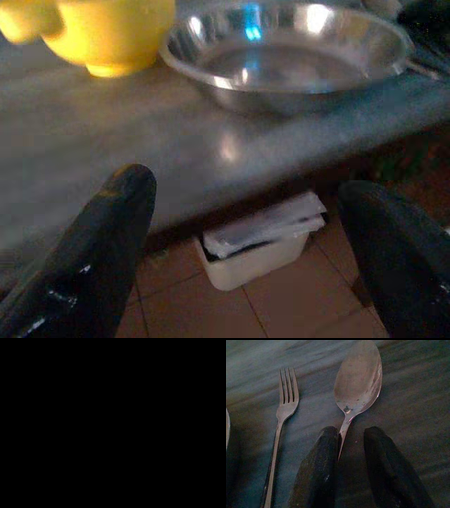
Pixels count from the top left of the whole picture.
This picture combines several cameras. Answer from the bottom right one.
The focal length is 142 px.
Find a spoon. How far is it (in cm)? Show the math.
Position in the image: (359, 378)
Edge pixels: (334, 394), (372, 404)
Size in pixels = √((372 − 334)² + (404 − 394)²) = 39 px
Physical size ≈ 3.5 cm
Distance from the camera = focal length × physical size ÷ size in pixels = 142 × 3.5 ÷ 39 = 12.7 cm
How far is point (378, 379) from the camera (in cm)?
11.8
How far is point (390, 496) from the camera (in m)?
0.06
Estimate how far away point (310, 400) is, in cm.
12.9
